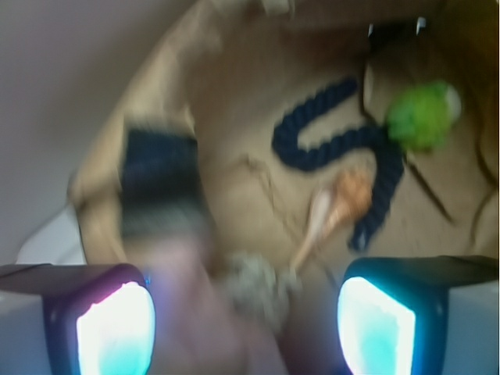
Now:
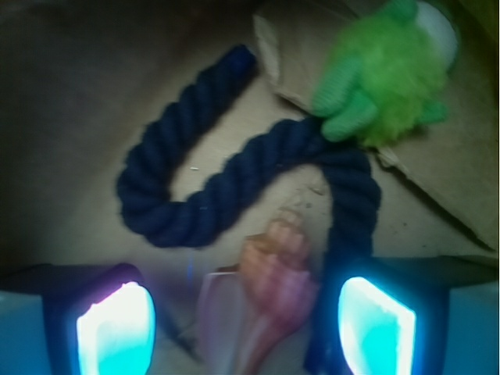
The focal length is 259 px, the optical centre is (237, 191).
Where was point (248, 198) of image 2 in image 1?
[337, 157]
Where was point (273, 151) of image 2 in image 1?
[357, 137]
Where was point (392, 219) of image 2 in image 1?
[404, 189]
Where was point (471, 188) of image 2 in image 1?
[447, 186]
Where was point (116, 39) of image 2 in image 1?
[295, 52]
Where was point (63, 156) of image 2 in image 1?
[247, 104]
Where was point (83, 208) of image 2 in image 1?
[244, 137]
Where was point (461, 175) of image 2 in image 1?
[444, 178]
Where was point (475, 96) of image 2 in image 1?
[463, 141]
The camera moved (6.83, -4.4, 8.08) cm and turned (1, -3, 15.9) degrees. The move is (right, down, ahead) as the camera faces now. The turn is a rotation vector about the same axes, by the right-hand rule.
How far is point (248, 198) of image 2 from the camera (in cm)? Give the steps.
Same point in image 1: (337, 157)
Lens distortion: small
With the camera's turn undone = (337, 157) rotated by (-1, 3, -15.9) degrees = (340, 132)
Parallax in x = 340 - 248 = 92 px
Pixels from centre = 340 - 237 = 103 px
Depth = (focal length · move right - pixels from centre · move ahead) / parallax = (259 · 6.83 - 103 · 8.08) / 92 = (1768.97 - 832.24) / 92 = 936.73 / 92 = 10.2 cm
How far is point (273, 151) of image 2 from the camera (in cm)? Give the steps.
Same point in image 1: (357, 137)
Lens distortion: small
With the camera's turn undone = (357, 137) rotated by (-1, 3, -15.9) degrees = (354, 107)
Parallax in x = 354 - 273 = 81 px
Pixels from centre = 354 - 237 = 117 px
Depth = (focal length · move right - pixels from centre · move ahead) / parallax = (259 · 6.83 - 117 · 8.08) / 81 = (1768.97 - 945.36) / 81 = 823.61 / 81 = 10.2 cm
